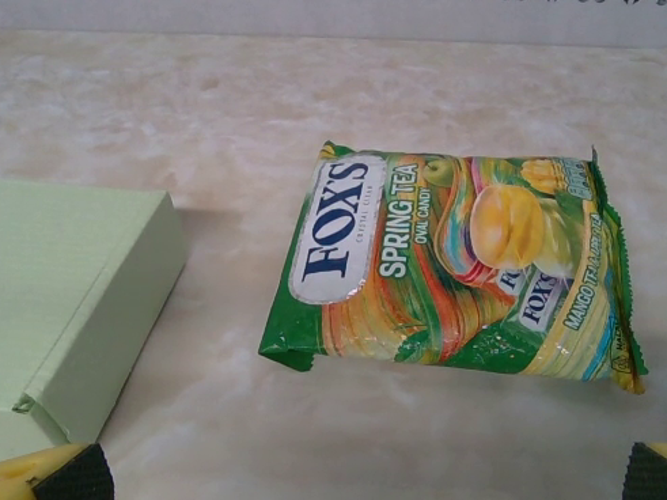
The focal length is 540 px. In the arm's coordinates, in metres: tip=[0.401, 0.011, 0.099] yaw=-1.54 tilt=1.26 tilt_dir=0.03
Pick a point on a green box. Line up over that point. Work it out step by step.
Green box: at (29, 291)
Spot straight below the gripper: below the image
Gap right in the image ≈ -0.117 m
Gap up in the image ≈ 0.086 m
Image right, in the arm's axes = (cos(yaw), sin(yaw)) = (cos(-1.54), sin(-1.54)) = (0.031, -1.000)
Image up, in the arm's axes = (-sin(yaw), cos(yaw)) = (1.000, 0.031)
Move = gap right × image right + gap up × image up = -0.117 × (0.031, -1.000) + 0.086 × (1.000, 0.031) = (0.082, 0.120) m
New position = tip + move = (0.401, 0.011) + (0.082, 0.120) = (0.483, 0.131) m
Distance to move = √(0.082² + 0.120²) = 0.145 m
Lined up already (within 0.02 m)? 0.145 ≥ 0.02, so no
